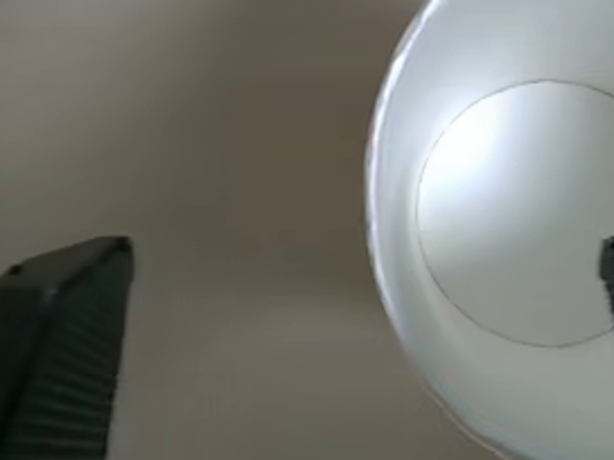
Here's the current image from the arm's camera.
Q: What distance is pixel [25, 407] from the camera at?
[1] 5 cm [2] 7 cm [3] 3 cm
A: 2
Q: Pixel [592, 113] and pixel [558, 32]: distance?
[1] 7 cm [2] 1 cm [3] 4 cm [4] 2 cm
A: 3
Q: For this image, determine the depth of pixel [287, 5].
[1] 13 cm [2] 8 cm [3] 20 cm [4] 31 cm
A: 3
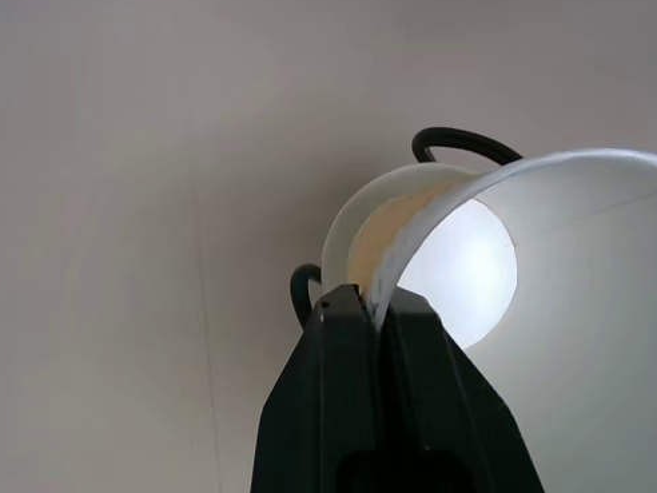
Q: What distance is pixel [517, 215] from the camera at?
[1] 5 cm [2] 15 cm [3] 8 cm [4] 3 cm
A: 2
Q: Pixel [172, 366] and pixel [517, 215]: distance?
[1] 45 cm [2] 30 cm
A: 2
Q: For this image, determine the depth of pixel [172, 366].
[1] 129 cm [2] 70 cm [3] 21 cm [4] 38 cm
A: 4
